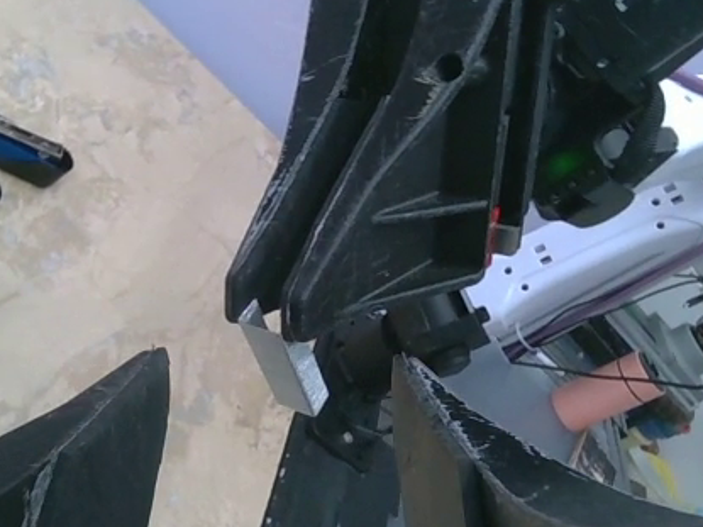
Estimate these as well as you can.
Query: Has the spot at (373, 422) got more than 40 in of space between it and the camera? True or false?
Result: false
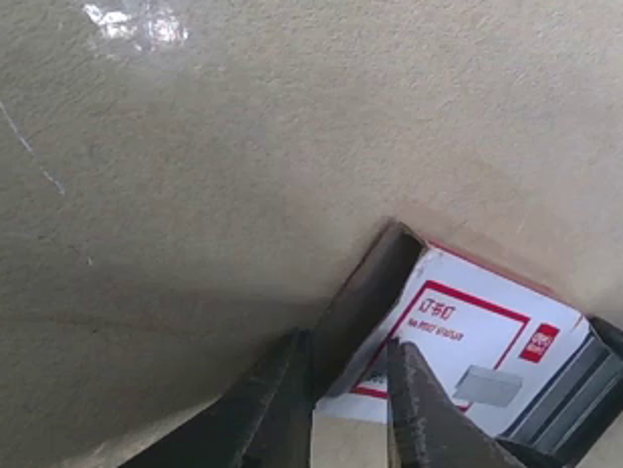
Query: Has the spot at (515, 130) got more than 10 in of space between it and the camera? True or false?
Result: false
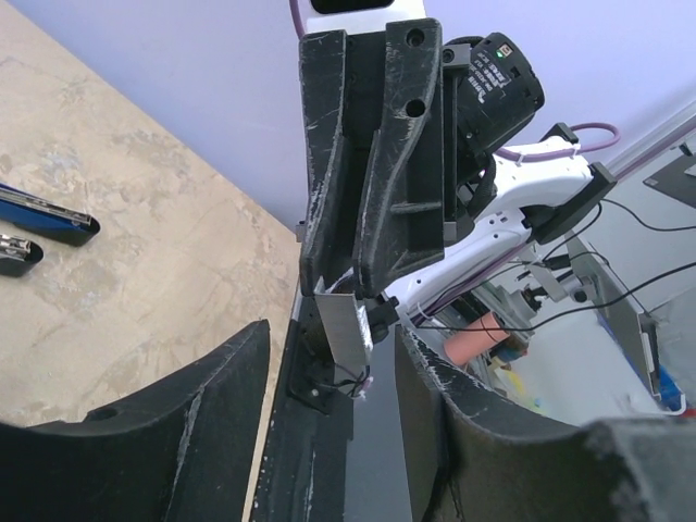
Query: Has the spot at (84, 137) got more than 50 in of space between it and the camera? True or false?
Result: false
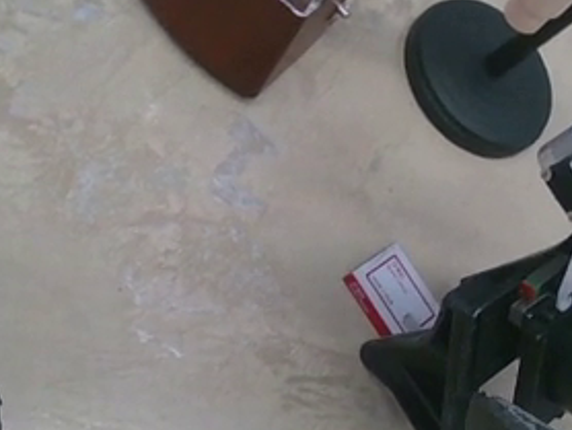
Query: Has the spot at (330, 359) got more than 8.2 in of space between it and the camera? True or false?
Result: true
